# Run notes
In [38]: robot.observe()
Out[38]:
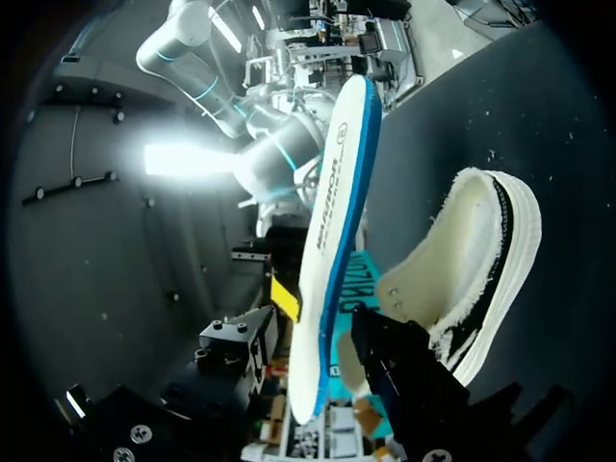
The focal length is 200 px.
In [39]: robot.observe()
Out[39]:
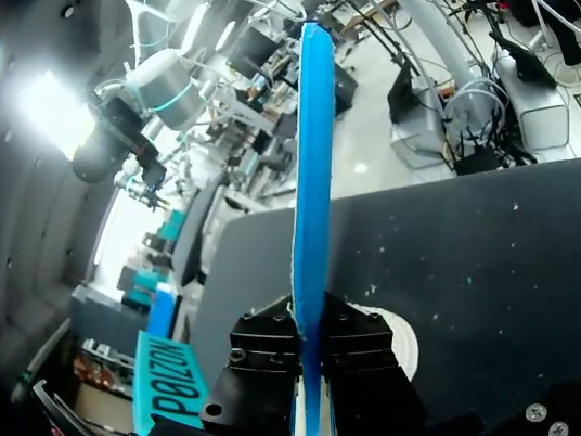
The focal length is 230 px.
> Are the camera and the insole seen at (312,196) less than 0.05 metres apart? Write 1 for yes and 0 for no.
0
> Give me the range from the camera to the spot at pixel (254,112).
1.99 metres
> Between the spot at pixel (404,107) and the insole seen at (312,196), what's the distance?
1.01 metres
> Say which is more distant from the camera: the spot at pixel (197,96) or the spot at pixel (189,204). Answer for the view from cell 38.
the spot at pixel (189,204)
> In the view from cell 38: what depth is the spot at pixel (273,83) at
1.20 metres
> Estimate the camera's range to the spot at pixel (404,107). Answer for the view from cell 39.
0.82 metres
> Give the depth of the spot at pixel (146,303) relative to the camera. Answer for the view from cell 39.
1.45 metres
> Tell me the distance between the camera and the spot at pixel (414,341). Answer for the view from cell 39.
0.13 metres
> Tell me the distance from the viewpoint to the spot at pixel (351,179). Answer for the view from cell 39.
1.49 metres
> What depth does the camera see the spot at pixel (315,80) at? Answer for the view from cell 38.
2.77 metres
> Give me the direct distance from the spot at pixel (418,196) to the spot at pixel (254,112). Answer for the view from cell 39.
2.10 metres
